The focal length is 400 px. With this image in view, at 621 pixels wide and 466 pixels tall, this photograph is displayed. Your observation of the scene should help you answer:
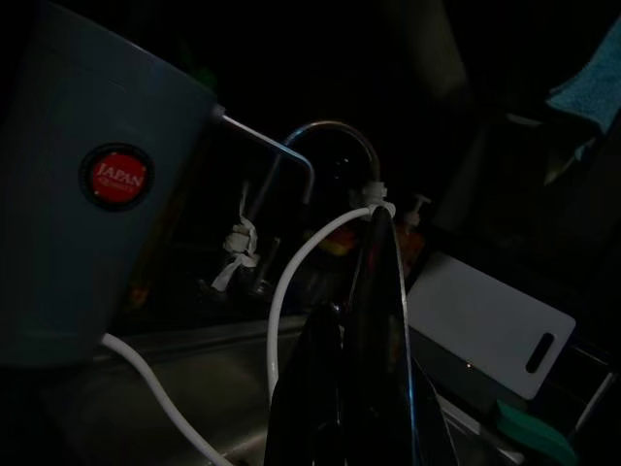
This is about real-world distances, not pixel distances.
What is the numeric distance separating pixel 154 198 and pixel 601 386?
76.5 cm

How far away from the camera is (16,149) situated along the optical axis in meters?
0.242

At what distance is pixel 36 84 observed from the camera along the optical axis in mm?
236

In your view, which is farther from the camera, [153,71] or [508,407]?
[508,407]

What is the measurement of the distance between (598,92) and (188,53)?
41.6cm

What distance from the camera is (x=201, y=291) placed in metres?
0.527

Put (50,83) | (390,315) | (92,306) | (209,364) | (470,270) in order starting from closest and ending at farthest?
(390,315) → (50,83) → (92,306) → (209,364) → (470,270)

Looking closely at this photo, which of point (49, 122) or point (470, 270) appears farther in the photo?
point (470, 270)

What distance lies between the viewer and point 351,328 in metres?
0.076

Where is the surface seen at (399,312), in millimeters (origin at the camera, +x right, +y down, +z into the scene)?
(15, 14, 68)

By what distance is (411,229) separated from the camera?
30.91 inches

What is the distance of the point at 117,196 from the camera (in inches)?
10.49

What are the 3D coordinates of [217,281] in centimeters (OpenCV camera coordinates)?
(-12.1, 6.1, 50.3)

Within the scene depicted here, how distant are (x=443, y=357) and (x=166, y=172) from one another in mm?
705

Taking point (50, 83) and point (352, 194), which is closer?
point (50, 83)

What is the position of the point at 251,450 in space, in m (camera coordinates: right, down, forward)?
(-0.063, 0.224, 0.402)

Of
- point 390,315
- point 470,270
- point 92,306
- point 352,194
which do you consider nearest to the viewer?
point 390,315

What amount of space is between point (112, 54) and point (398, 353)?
0.255m

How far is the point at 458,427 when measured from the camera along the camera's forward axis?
2.034 feet

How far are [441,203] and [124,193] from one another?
2.675ft

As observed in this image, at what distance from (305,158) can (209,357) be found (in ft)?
0.911

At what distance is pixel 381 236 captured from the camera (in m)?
0.078

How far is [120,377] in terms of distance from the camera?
382 mm
